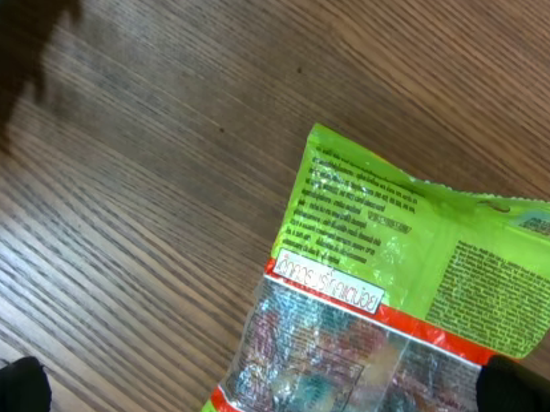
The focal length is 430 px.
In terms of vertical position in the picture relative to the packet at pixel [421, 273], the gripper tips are further down.
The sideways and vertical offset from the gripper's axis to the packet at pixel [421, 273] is 2.7 in to the right and 1.1 in down.
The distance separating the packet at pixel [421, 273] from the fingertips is 4.6 in.
